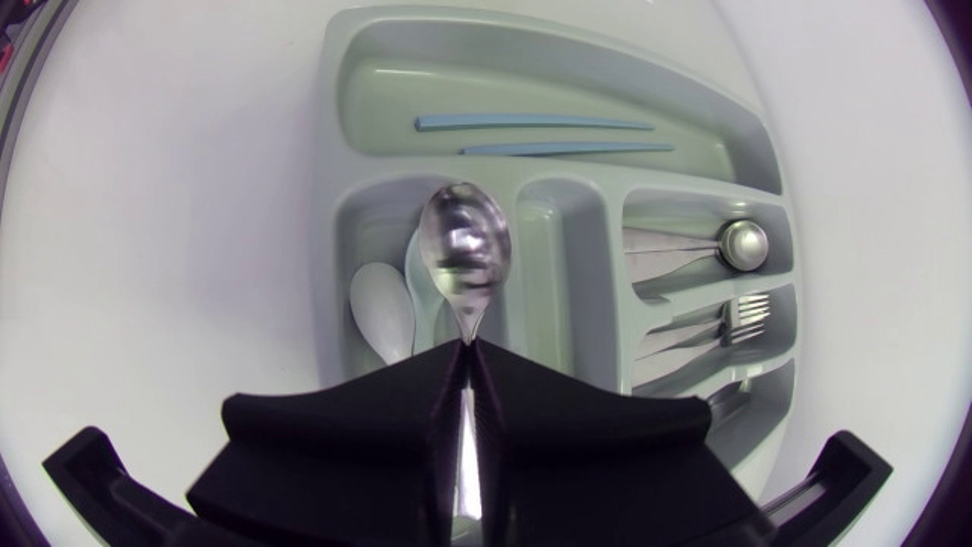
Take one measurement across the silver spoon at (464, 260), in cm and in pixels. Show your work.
Physical span ~ 2.8 cm
Opposite edges: (431, 278), (509, 237)
Span in pixels = sqrt((509 - 431)**2 + (278 - 237)**2) = 88 px
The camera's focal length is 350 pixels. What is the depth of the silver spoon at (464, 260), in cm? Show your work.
Depth = focal length * physical span / span in pixels = 350 * 2.8 / 88 = 11.1 cm
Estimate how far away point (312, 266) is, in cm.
11.0
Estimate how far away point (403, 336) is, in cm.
13.9
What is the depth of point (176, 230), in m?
0.118
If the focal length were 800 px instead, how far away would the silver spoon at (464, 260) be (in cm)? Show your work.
Depth = focal length * physical span / span in pixels = 800 * 2.8 / 88 = 25.5 cm
